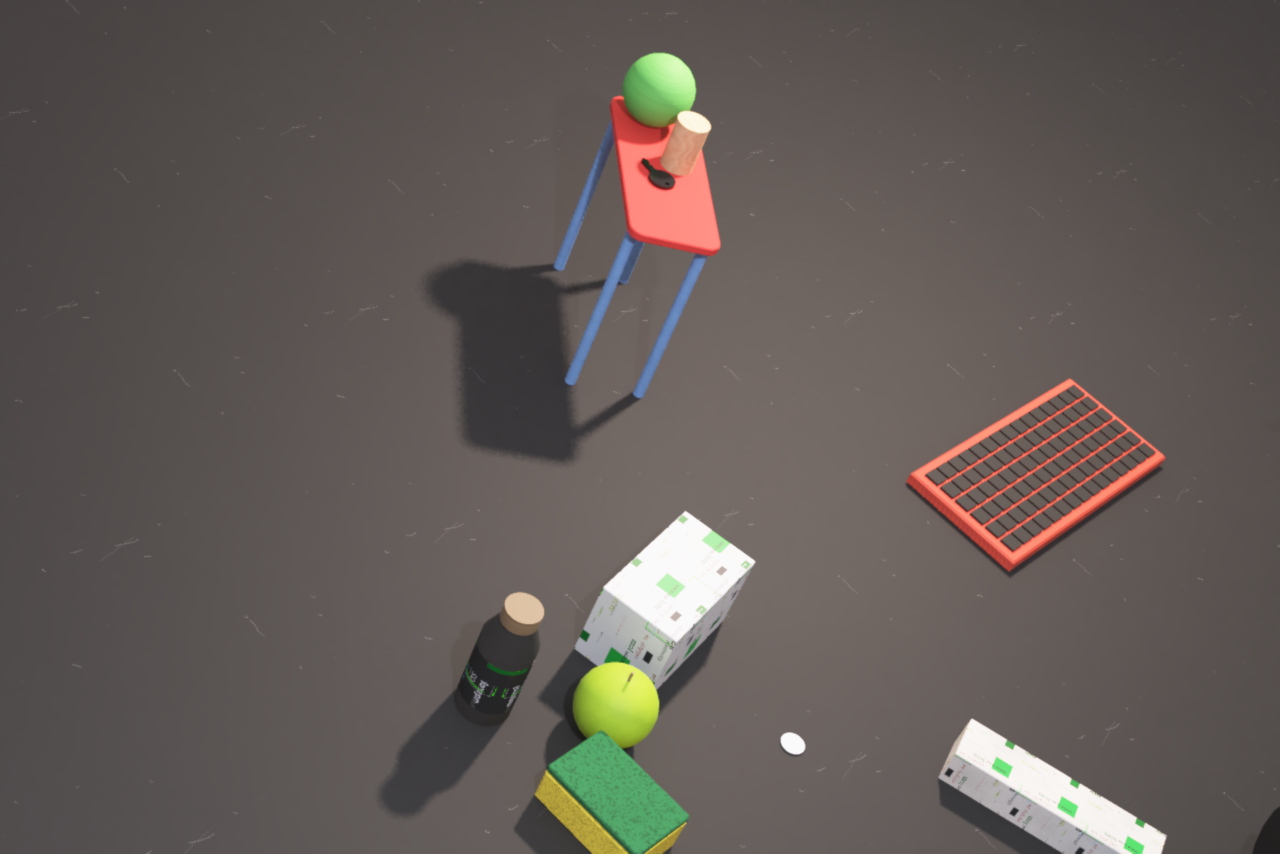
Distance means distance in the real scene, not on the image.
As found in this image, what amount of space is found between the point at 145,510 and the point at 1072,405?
974 millimetres

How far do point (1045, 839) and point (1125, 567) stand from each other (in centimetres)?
38.6

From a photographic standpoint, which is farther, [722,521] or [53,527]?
[722,521]

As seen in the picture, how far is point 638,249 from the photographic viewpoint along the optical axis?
1.916 metres

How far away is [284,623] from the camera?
1.487 metres

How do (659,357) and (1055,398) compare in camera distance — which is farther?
(1055,398)

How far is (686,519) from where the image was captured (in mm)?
1608

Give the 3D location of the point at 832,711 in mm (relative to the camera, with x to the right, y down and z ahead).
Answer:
(159, 235, 1613)

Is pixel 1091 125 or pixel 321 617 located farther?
pixel 1091 125

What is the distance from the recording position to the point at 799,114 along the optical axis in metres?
2.301

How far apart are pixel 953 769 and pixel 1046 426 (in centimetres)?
50.7

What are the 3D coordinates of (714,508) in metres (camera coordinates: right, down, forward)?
(0.067, 0.073, 1.746)

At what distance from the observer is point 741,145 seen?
2207mm

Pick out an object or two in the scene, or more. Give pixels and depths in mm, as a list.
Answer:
- box [665,601]: 1531 mm
- ball [658,89]: 1752 mm

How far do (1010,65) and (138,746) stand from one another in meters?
1.632

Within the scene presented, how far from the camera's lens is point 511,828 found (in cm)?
142.0

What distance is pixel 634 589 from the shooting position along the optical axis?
60.20 inches

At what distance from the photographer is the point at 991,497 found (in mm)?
1869
